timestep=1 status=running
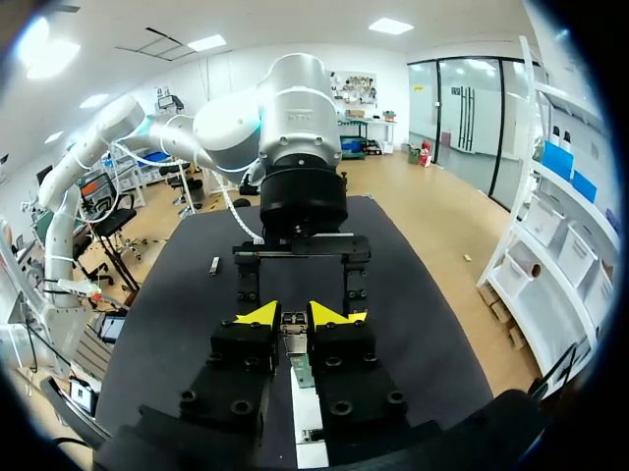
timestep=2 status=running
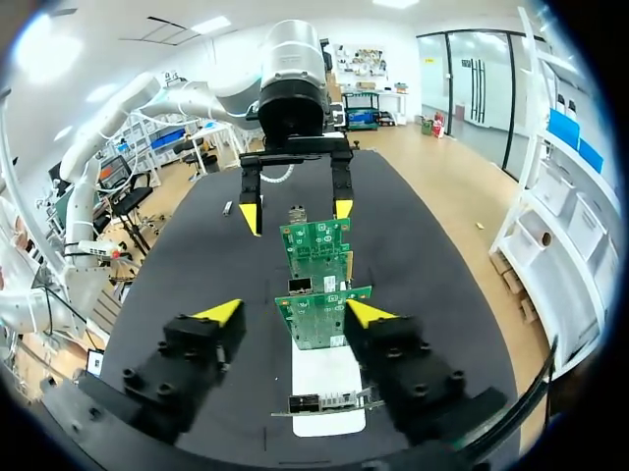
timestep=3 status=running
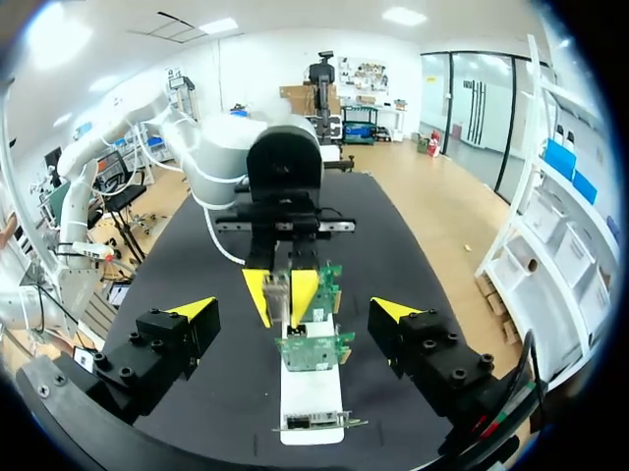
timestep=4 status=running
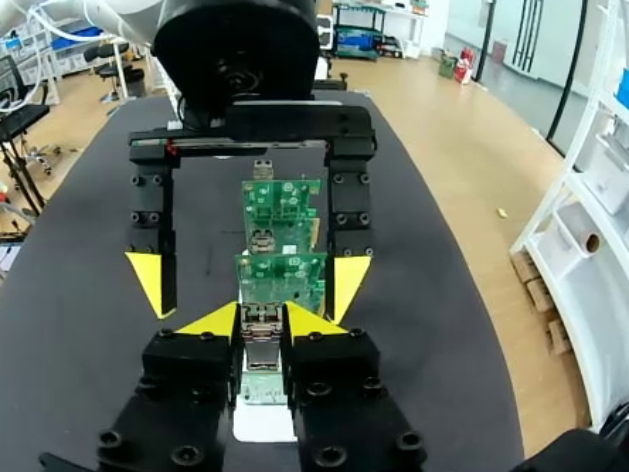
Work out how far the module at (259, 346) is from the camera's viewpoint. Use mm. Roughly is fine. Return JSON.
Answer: {"answer_mm": 129}
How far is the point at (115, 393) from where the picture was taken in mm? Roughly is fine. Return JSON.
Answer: {"answer_mm": 226}
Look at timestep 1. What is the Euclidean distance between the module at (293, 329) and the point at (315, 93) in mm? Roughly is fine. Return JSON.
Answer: {"answer_mm": 235}
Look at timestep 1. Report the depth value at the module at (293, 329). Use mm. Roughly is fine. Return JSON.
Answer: {"answer_mm": 117}
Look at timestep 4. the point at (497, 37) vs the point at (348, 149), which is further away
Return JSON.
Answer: {"answer": "point at (497, 37)"}
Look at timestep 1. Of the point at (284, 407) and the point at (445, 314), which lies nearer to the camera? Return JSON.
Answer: {"answer": "point at (284, 407)"}
